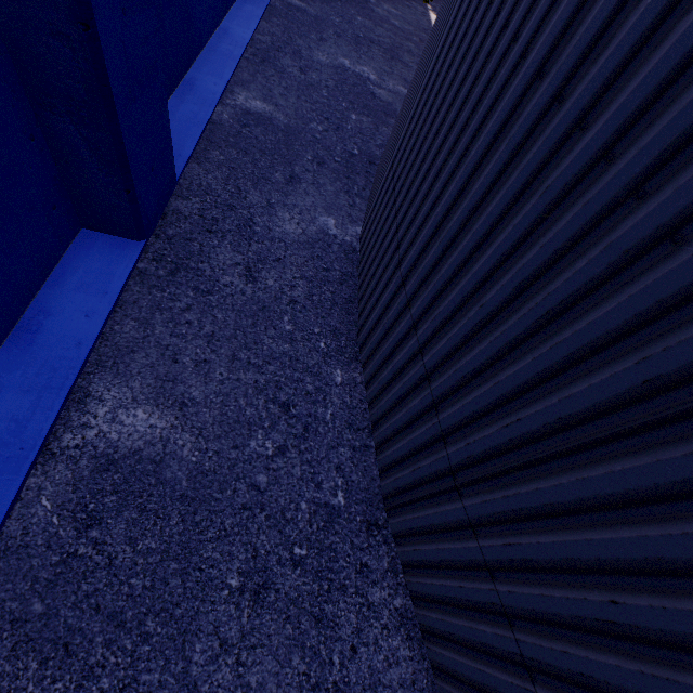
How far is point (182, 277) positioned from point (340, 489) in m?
2.27

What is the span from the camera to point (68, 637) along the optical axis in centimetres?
180

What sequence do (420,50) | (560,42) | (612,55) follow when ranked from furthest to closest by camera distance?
(420,50)
(560,42)
(612,55)

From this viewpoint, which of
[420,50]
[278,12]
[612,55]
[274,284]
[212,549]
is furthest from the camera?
[420,50]

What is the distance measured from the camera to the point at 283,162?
440 cm

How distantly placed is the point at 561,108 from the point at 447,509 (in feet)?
6.20

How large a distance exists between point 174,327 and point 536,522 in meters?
2.75

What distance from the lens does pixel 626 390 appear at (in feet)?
3.42

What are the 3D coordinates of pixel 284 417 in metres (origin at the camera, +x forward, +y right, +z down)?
(2.72, -0.49, 0.56)

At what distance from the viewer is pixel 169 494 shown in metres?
2.24

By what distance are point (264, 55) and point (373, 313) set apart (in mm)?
5544

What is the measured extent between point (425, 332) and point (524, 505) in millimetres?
1072

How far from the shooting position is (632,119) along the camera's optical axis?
1.06 meters

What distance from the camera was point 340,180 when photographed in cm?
457

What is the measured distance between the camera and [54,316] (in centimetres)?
256

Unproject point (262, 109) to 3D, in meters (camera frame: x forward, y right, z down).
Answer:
(4.89, -1.18, -3.34)

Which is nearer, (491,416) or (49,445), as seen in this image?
(491,416)

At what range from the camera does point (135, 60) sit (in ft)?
7.75

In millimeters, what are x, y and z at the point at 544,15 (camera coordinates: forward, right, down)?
(1416, 808, -1352)

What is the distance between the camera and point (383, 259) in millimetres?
2973

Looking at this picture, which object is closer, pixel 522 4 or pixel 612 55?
pixel 612 55

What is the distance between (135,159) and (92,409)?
1880 millimetres

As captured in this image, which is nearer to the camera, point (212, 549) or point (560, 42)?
point (560, 42)
